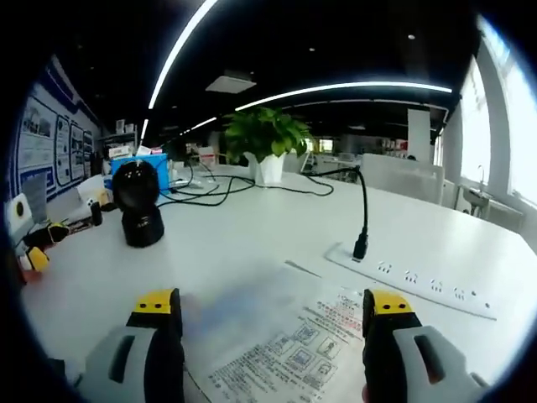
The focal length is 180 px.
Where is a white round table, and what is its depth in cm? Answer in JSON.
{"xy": [252, 235], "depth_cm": 29.2}
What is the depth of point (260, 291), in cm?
16.3
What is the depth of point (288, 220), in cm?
35.8
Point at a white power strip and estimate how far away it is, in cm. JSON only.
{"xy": [419, 280], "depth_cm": 16.3}
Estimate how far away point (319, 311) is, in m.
0.137
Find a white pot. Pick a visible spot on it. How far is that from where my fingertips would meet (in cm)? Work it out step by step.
Where the fingertips would meet: pixel (293, 279), depth: about 12.8 cm
White pot: pixel (268, 170), depth: about 68.9 cm
Forward = object depth - fingertip depth = 68.9 - 12.8 = 56.1 cm
Right of the fingertips: about -5.2 cm
Down from the fingertips: about -19.8 cm
Total distance = sqrt(forward^2 + right^2 + down^2) = sqrt(56.1^2 + (-5.2)^2 + (-19.8)^2) = 59.7 cm
